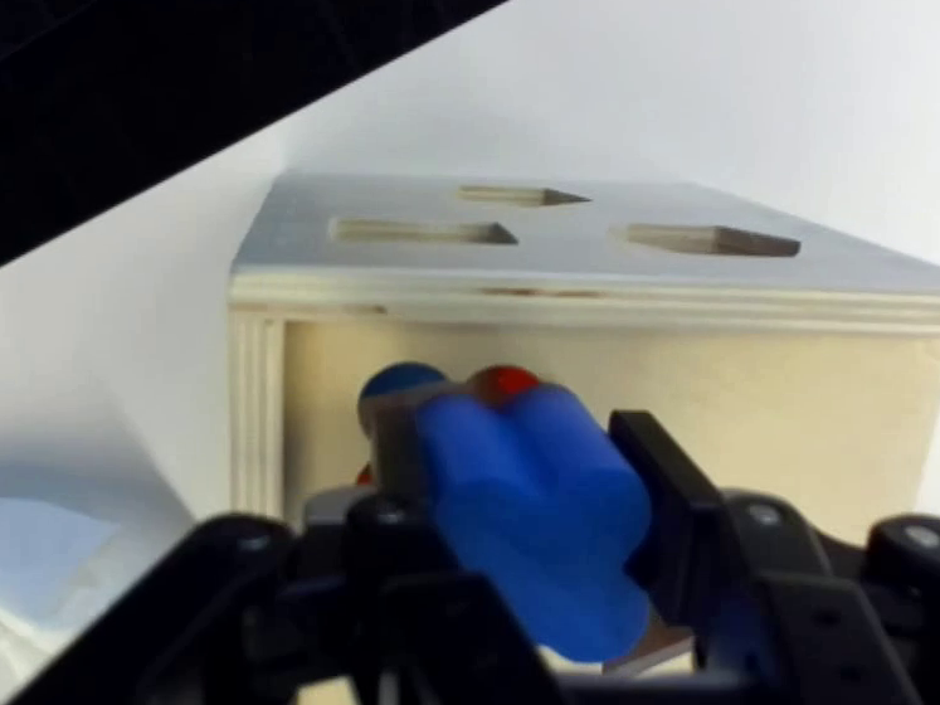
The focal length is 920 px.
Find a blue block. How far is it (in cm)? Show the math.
Position in the image: (558, 547)
Opposite edges: (453, 395), (640, 636)
Size in pixels = sqrt((640 - 453)**2 + (636 - 395)**2) = 305 px
Actual size ~ 5.0 cm
Depth = focal length * actual size / size in pixels = 920 * 5.0 / 305 = 15.1 cm
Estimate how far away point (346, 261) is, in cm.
17.1
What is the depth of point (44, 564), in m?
0.297
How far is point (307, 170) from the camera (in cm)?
30.3
